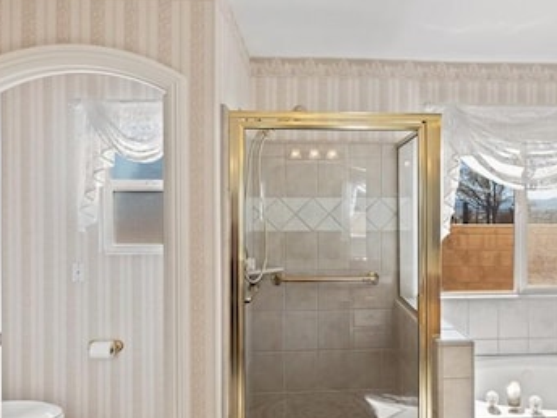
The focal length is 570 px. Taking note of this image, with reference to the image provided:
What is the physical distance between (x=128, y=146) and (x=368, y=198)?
1645mm

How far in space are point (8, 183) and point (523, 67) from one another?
130 inches

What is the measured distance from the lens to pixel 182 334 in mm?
2321

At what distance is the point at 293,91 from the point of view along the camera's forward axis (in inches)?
144

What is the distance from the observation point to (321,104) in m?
3.65

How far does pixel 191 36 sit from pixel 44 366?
7.61 feet

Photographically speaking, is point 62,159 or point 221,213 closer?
point 221,213

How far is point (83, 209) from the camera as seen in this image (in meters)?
3.56

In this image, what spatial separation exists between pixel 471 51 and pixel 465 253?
4.23 feet

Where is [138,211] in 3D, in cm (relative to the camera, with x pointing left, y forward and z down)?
(87, 365, 2)

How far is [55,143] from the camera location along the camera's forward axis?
3.58 m

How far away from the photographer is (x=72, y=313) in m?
3.58

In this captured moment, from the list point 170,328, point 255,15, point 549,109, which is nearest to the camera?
point 170,328

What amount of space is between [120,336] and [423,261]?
201 centimetres

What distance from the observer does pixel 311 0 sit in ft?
8.73

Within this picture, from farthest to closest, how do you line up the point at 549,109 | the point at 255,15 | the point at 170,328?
the point at 549,109 → the point at 255,15 → the point at 170,328

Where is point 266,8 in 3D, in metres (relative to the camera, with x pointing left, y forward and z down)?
(0.05, 2.79, -0.97)

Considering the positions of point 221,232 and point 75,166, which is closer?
point 221,232

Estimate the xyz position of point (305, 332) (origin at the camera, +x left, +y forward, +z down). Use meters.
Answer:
(-0.13, 2.63, 0.58)

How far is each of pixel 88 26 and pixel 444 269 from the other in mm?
2535

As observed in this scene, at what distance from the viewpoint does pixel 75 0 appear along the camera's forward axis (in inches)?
93.8

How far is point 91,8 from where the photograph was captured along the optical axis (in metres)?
2.38

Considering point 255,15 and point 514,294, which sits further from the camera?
point 514,294
